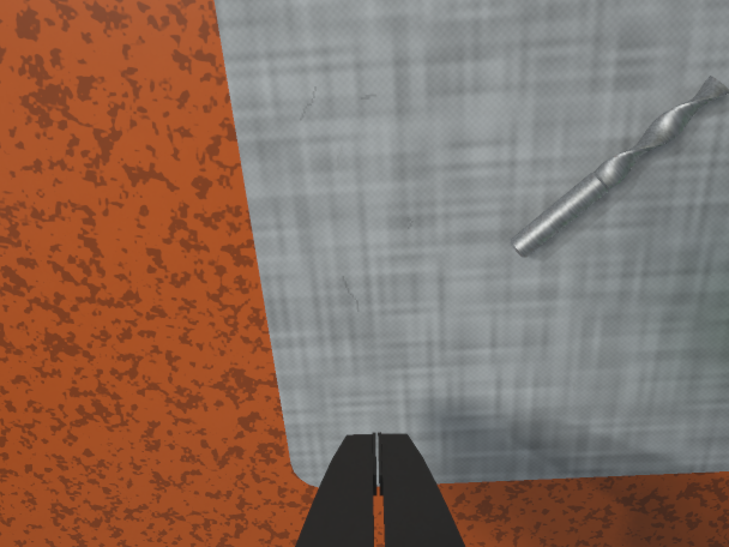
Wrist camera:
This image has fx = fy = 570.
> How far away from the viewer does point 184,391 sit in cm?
22.1 centimeters.
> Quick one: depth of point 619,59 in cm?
16.5 centimeters.
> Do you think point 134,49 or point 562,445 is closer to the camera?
Point 134,49.
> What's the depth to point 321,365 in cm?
21.2 centimeters.
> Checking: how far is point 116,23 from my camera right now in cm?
16.6 centimeters.
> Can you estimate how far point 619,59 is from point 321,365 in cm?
13.9 centimeters.
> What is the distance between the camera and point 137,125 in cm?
17.8 centimeters.
